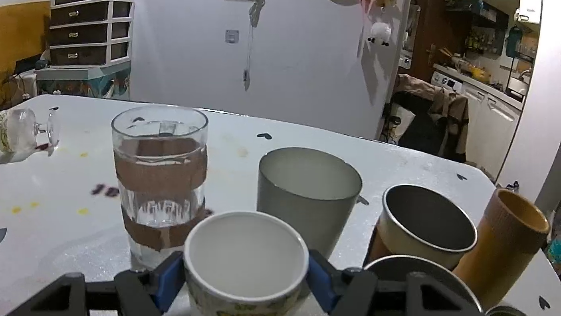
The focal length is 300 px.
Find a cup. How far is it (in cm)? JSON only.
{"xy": [245, 265], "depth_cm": 15.1}
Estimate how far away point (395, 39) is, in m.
0.907
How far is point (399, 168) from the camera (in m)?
0.469
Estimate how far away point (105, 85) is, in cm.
101.9
